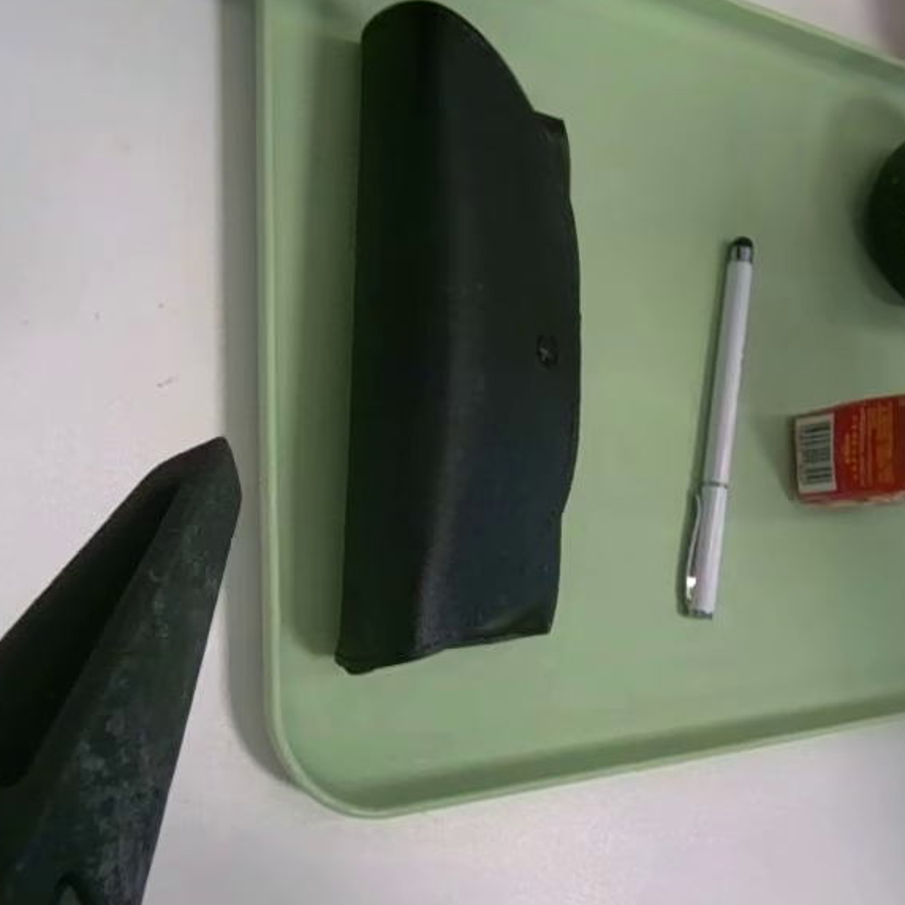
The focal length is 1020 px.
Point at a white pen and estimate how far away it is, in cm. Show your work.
Location: (714, 489)
Edges: (696, 617), (746, 239)
Apparent size = sqrt((746 - 696)**2 + (617 - 239)**2) = 381 px
Actual size ~ 13.7 cm
Depth = focal length * actual size / apparent size = 1020 * 13.7 / 381 = 36.7 cm
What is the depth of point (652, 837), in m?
0.34
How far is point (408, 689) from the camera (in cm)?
29.6
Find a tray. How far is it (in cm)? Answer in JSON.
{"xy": [734, 114], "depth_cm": 37.8}
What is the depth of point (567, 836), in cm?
32.5
